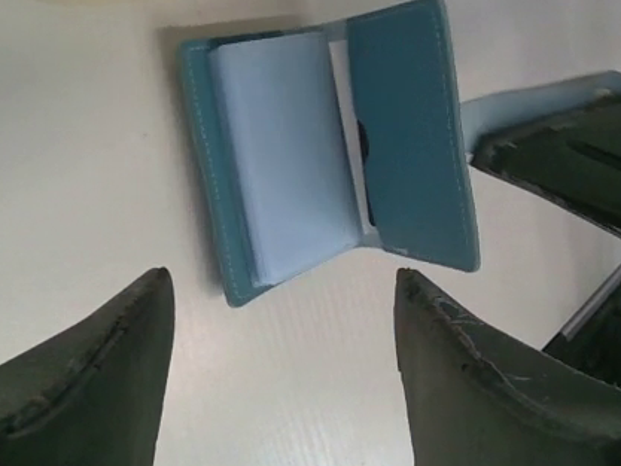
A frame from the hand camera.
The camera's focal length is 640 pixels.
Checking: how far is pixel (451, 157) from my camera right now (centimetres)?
I'd say 23.9 cm.

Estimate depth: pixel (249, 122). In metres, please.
Maybe 0.241 m.

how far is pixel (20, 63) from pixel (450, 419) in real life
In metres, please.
It's about 0.173 m.

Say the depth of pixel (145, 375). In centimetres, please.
The camera is 11.4 cm from pixel (145, 375).

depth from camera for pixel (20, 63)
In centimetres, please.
About 19.8 cm.

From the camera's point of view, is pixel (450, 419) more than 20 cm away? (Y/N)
N.

